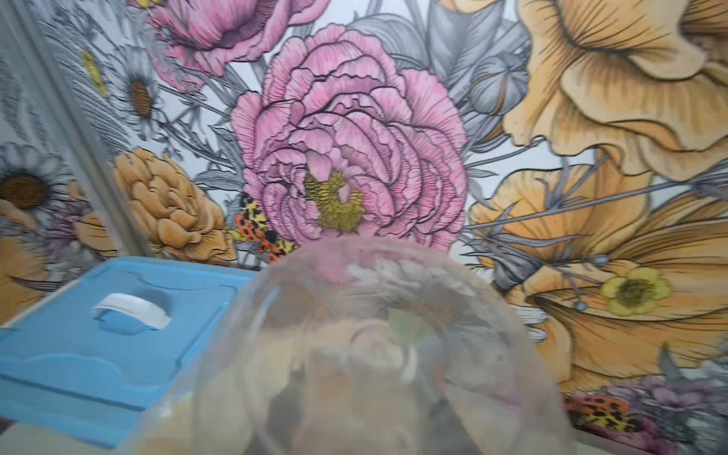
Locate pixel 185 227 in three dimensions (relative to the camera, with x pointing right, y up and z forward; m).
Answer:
(-0.336, 0.019, 0.499)

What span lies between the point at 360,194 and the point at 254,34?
21.2 centimetres

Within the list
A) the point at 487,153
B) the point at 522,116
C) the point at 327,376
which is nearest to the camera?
the point at 327,376

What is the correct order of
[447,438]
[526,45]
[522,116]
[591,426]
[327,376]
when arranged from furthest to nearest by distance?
[591,426] > [522,116] > [526,45] > [327,376] > [447,438]

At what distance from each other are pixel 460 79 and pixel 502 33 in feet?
0.145

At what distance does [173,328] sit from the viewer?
1.089ft

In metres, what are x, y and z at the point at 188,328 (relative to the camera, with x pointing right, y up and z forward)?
(-0.221, -0.110, 0.333)

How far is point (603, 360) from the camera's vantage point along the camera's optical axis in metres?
0.347

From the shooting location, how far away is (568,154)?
25.3 centimetres

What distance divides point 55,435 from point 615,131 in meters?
0.589

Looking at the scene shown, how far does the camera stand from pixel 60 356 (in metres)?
0.298

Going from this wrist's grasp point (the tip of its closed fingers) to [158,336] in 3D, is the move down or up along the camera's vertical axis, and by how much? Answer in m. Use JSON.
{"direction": "down", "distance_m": 0.066}

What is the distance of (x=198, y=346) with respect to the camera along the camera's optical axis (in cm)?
31.1

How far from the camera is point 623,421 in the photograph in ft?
1.255

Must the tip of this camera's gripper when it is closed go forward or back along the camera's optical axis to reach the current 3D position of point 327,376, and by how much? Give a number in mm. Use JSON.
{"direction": "forward", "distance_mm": 42}

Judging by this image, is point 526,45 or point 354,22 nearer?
point 526,45

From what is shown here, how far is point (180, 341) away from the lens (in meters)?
0.316

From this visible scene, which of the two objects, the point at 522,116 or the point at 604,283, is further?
the point at 604,283

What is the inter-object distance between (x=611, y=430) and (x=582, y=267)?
0.300m

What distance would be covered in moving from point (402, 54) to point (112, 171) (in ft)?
1.838

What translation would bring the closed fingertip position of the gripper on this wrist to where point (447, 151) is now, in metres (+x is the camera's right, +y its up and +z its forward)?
(0.101, 0.141, 0.192)

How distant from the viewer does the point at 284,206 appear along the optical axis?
39.9 centimetres

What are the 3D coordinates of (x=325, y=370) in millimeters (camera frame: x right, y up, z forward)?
(-18, -67, 139)

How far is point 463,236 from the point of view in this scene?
32.9 centimetres

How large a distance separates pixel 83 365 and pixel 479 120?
0.506m

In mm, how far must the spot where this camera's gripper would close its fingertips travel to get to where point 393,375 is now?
47

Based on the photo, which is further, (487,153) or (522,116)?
(487,153)
